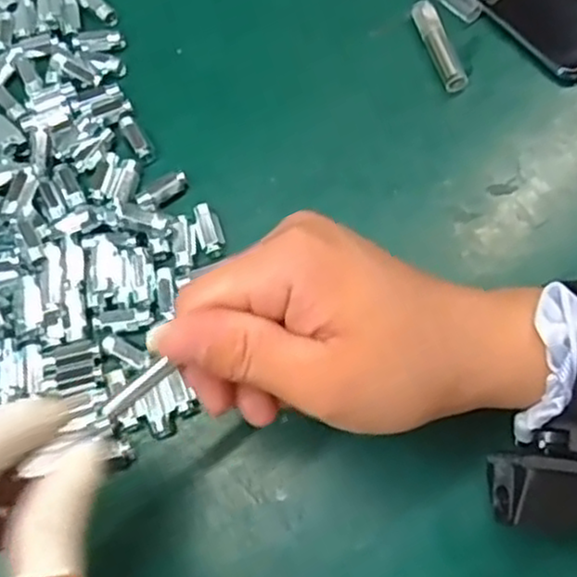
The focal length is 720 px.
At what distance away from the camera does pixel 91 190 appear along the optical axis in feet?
1.258

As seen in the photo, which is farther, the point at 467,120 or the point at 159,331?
the point at 467,120

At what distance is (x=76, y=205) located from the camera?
38.1 centimetres

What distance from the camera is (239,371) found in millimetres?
254

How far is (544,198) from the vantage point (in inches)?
14.22

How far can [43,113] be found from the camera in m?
0.401

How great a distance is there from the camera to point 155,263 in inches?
14.34

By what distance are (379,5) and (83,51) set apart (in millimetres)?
174

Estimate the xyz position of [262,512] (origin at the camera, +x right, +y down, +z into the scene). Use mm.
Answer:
(-11, 97, 327)

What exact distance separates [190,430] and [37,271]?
0.351ft

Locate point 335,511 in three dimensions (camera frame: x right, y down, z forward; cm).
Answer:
(2.1, 9.6, 32.2)

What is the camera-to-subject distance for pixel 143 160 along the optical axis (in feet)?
1.275

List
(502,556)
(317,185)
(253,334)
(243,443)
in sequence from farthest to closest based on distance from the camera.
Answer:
1. (317,185)
2. (243,443)
3. (502,556)
4. (253,334)

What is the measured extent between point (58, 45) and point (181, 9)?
0.074 metres

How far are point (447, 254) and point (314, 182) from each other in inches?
3.13

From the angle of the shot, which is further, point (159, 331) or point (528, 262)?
point (528, 262)

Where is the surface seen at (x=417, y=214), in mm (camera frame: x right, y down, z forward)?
(67, -38, 367)

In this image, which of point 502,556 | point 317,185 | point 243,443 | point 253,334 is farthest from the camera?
point 317,185

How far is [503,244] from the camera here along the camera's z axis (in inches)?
14.04

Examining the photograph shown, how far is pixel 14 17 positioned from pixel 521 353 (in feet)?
1.149

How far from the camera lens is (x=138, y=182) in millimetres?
385

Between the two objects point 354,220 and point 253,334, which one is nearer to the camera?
point 253,334

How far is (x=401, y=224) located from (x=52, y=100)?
205 mm
